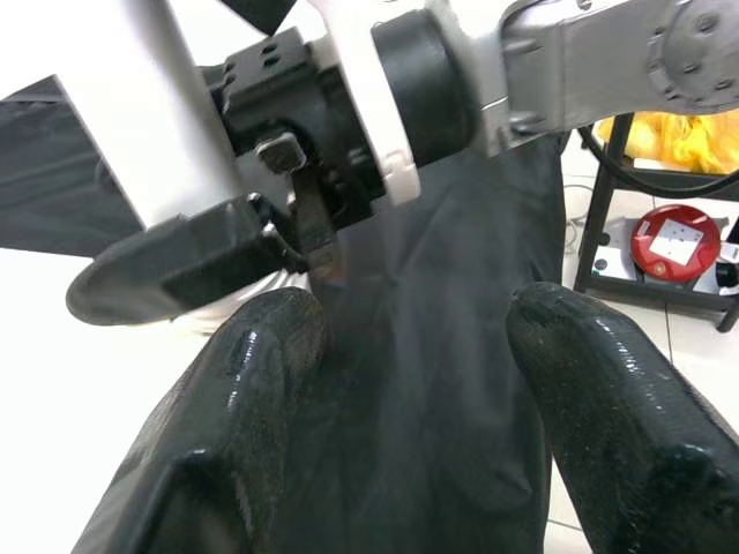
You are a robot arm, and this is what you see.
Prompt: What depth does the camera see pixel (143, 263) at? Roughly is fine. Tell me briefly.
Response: Roughly 111 mm from the viewpoint.

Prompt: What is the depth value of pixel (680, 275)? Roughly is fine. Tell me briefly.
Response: Estimated at 919 mm.

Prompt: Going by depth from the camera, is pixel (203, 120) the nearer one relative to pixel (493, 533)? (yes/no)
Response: Yes

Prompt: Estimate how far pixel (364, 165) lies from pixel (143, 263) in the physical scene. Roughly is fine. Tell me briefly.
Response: approx 61 mm

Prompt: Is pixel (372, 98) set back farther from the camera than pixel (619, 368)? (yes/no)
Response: Yes

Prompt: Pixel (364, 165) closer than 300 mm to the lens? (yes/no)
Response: Yes

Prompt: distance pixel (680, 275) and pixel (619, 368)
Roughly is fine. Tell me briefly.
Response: Around 1025 mm.

